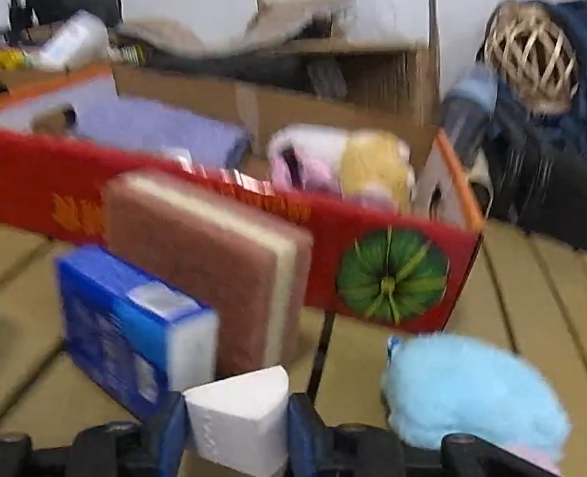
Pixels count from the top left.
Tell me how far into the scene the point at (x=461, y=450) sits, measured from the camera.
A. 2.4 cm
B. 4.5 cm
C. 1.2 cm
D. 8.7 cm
D
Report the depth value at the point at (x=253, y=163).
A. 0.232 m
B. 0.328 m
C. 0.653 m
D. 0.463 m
D
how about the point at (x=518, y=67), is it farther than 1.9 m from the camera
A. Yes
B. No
B
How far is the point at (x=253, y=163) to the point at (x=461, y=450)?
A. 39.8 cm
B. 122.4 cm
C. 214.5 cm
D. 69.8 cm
A
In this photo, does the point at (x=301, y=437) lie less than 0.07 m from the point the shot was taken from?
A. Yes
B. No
B
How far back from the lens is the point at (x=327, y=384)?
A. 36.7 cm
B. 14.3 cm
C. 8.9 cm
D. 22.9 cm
D
